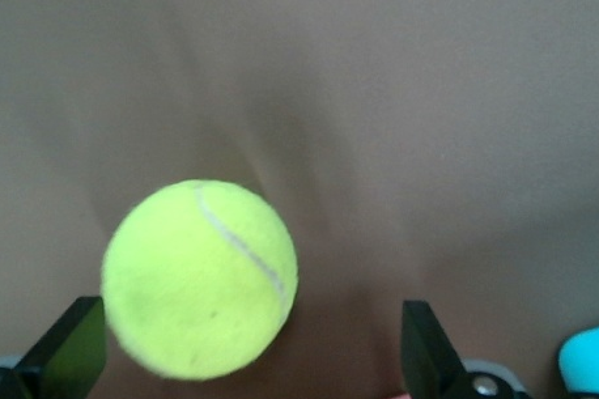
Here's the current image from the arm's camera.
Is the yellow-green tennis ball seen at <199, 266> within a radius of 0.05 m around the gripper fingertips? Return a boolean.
True
